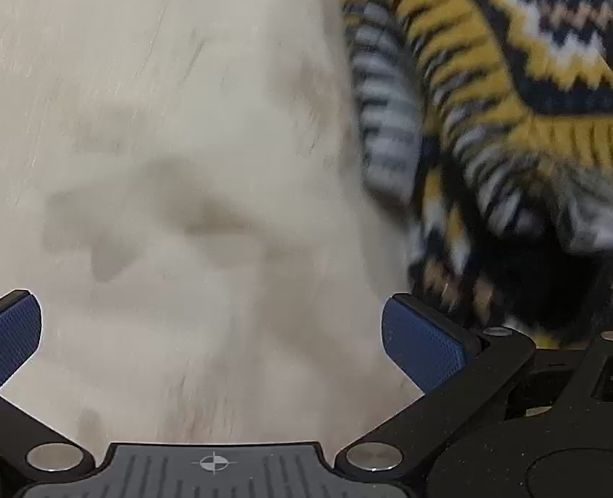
Q1. Estimate the camera's range to the spot at pixel x=550, y=472.
A: 10.9 cm
B: 6.3 cm
A1. B

Q2. Estimate the camera's range to the spot at pixel x=275, y=348.
A: 11.3 cm
B: 22.5 cm
A2. B

Q3. Estimate the camera's range to the spot at pixel x=128, y=111.
A: 4.7 cm
B: 10.0 cm
C: 21.0 cm
A3. C

Q4. Estimate the camera's range to the spot at pixel x=207, y=256.
A: 47.9 cm
B: 21.9 cm
A4. B

Q5. Estimate the camera's range to the spot at pixel x=200, y=373.
A: 37.3 cm
B: 64.6 cm
C: 21.5 cm
A5. C

Q6. Estimate the camera's range to the spot at pixel x=46, y=229.
A: 19.7 cm
B: 4.1 cm
C: 9.0 cm
D: 1.9 cm
A6. A

